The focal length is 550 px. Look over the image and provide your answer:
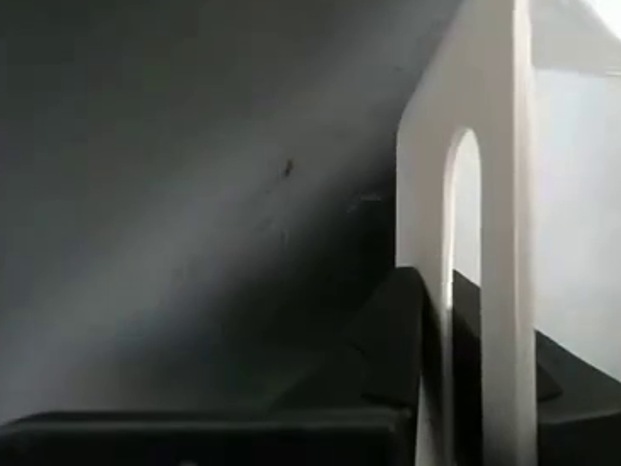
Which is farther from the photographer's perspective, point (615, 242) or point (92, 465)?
point (615, 242)

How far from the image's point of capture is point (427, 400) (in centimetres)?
9.3

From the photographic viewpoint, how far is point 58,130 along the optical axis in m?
0.203

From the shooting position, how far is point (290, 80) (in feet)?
0.714

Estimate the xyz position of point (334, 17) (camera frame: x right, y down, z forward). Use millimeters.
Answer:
(10, -88, 223)

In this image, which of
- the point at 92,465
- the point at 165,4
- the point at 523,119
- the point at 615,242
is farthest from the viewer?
the point at 165,4

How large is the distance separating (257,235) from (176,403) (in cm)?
6.4

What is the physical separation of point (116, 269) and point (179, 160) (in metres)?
0.044

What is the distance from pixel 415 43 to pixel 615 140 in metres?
0.092

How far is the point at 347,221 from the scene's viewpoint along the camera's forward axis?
21.4 centimetres

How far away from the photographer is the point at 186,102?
211 mm

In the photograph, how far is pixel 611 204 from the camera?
0.580ft

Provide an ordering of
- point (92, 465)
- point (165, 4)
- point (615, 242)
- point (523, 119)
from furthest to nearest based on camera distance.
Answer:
1. point (165, 4)
2. point (615, 242)
3. point (523, 119)
4. point (92, 465)

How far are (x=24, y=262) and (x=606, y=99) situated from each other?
0.674ft

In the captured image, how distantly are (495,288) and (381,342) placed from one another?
0.017 metres

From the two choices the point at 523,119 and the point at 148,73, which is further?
the point at 148,73

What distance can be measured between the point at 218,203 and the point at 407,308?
133mm

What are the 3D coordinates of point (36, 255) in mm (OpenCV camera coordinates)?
(-90, 7, 198)

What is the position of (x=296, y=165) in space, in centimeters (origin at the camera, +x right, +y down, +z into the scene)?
(-0.5, -2.6, 21.4)

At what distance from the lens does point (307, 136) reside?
0.708 feet

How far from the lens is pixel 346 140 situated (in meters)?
0.218

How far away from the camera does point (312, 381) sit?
0.218 ft
